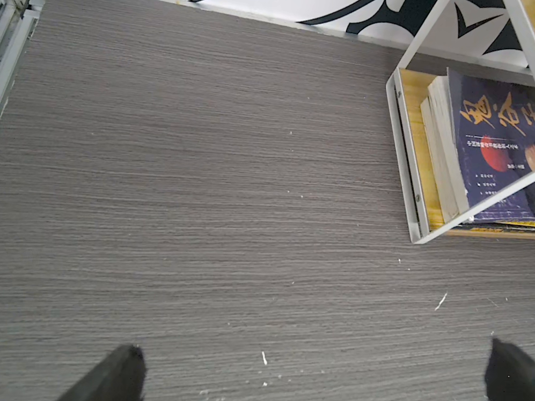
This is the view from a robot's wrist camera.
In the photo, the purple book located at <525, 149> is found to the right of the gripper.
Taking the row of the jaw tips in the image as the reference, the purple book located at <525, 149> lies above it.
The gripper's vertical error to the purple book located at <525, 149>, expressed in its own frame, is 69 mm down.
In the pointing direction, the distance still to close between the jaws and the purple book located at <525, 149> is 281 mm.
